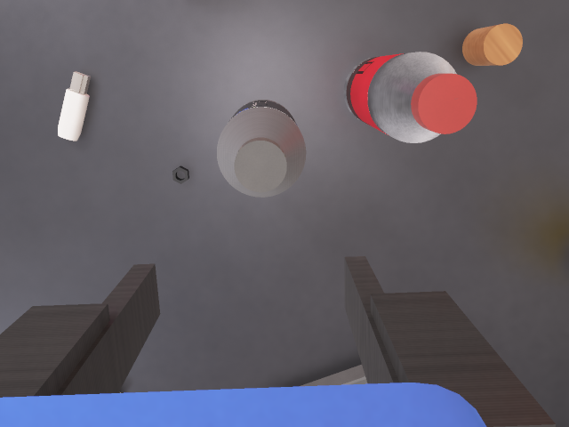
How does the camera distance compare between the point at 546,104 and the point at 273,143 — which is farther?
the point at 546,104

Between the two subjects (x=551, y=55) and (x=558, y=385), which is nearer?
(x=551, y=55)

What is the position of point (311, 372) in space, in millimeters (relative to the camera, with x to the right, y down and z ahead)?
(27, 157, 488)

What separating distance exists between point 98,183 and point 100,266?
7.7cm

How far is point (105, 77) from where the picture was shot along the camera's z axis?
40.4 centimetres

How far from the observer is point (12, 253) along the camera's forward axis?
1.455ft

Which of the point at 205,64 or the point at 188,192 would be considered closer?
the point at 205,64

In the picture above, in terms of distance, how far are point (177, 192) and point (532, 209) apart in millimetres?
321

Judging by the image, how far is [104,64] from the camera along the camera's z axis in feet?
1.316

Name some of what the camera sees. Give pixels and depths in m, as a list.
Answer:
- nut (177, 178): 0.425 m
- cylinder (492, 45): 0.367 m
- plug (74, 108): 0.396 m
- bottle (261, 152): 0.277 m

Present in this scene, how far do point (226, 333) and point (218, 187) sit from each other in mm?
144

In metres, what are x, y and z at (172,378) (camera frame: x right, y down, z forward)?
(-0.110, 0.162, 0.484)

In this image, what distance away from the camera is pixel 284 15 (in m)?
0.395

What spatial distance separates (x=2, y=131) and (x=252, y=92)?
0.212m

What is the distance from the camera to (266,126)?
11.85 inches

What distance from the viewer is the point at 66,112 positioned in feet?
1.303

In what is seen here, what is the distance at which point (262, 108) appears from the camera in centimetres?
31.8

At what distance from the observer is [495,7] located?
0.399 meters
